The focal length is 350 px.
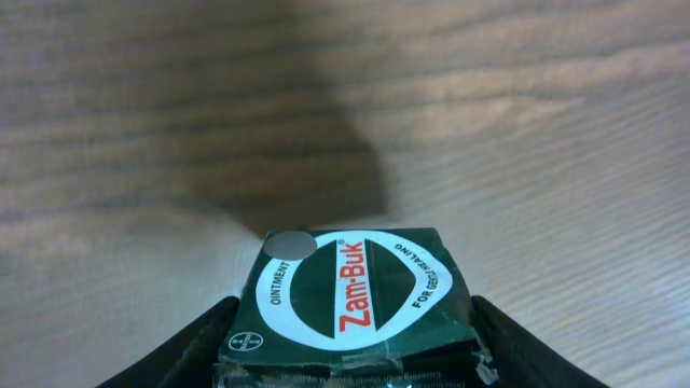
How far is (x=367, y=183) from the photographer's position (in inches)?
6.36

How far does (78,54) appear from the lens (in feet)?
0.442

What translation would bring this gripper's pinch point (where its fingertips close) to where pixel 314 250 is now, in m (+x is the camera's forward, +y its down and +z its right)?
(0.020, -0.015, -0.010)

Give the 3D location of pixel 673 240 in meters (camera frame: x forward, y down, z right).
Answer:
(0.202, 0.027, 0.189)

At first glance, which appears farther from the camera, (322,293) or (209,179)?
(209,179)

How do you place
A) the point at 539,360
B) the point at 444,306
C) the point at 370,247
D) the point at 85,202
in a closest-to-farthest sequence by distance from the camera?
1. the point at 539,360
2. the point at 444,306
3. the point at 370,247
4. the point at 85,202

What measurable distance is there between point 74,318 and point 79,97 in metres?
0.088

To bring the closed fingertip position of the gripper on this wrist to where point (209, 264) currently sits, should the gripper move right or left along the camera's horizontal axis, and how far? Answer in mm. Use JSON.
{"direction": "left", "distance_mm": 58}

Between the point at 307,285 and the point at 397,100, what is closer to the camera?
the point at 307,285

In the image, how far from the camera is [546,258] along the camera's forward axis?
0.184 m

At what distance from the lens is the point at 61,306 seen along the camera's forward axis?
0.137m

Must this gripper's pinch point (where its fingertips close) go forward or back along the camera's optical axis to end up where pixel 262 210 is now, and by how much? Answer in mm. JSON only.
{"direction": "forward", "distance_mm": 57}

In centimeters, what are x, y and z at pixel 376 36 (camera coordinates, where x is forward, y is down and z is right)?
(16.0, -7.3, 1.3)

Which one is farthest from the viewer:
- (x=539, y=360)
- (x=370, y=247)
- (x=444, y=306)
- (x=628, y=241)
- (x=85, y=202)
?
(x=628, y=241)

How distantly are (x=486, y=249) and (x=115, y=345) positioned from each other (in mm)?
172

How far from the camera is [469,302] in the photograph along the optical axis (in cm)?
9.0

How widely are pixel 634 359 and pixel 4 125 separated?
1.067 feet

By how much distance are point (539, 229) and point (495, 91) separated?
0.246 ft

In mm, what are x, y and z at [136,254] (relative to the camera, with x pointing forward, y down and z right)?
(142, 25, -87)

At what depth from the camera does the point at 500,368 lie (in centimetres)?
7.4

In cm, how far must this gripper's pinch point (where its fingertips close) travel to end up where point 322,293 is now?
0.9

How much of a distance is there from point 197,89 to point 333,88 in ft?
0.188

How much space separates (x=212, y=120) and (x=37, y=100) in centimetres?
6.4

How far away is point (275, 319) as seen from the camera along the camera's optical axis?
88mm

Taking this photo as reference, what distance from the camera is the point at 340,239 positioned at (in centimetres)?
12.1

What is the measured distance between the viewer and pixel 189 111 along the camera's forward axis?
14.4cm
